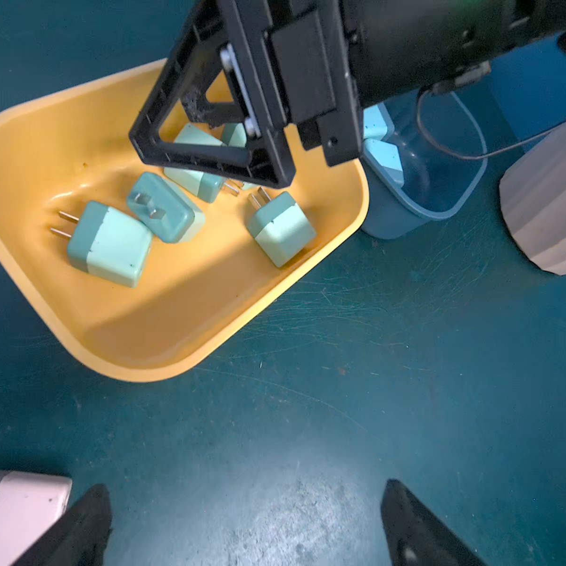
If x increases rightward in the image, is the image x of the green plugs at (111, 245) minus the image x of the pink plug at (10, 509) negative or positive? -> Positive.
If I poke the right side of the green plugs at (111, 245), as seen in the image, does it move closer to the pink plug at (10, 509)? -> Yes.
